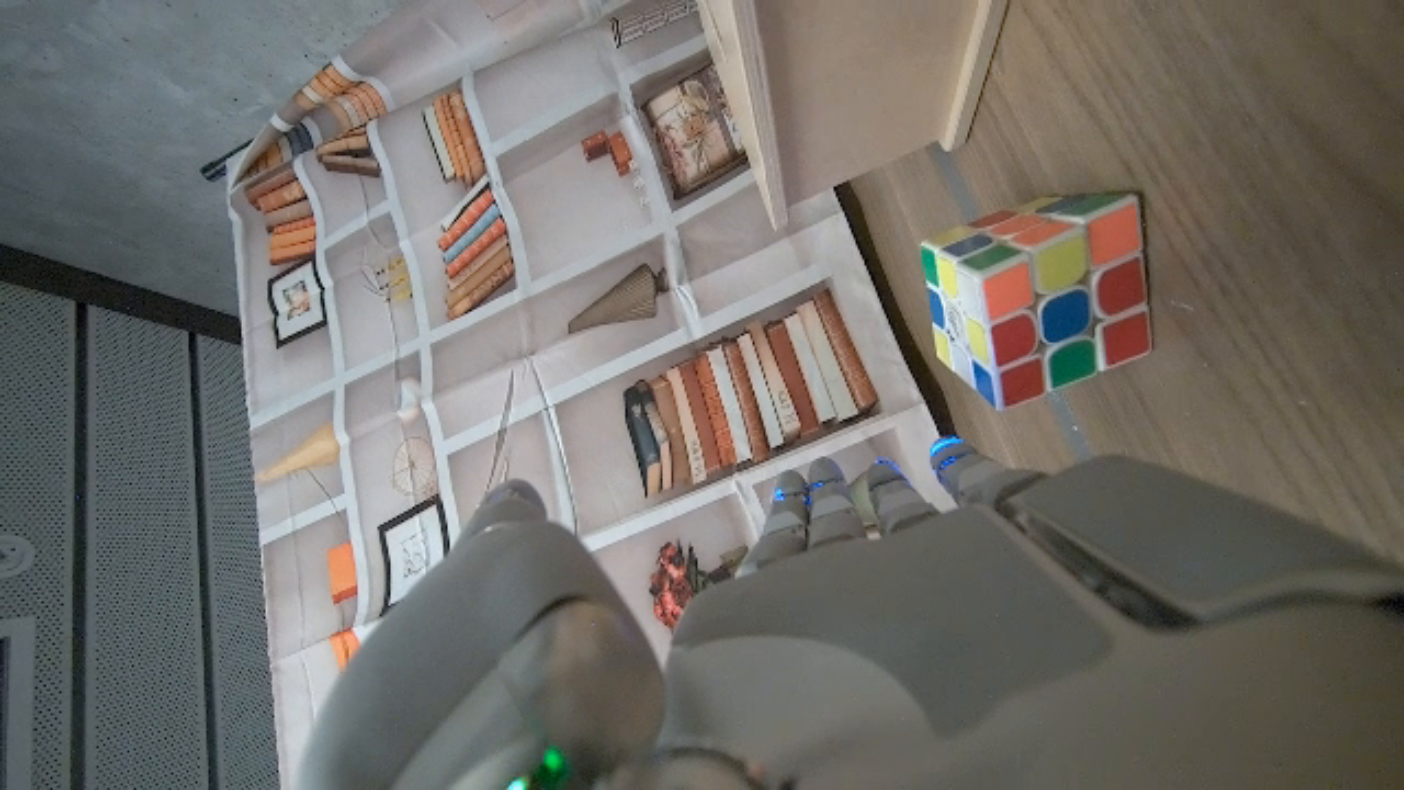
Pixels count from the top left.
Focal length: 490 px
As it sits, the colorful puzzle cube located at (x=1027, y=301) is 5.7 centimetres tall.
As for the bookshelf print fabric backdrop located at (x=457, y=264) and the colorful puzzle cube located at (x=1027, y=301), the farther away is the bookshelf print fabric backdrop.
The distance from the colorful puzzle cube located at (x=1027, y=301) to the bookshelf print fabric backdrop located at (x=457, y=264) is 68.5 centimetres.
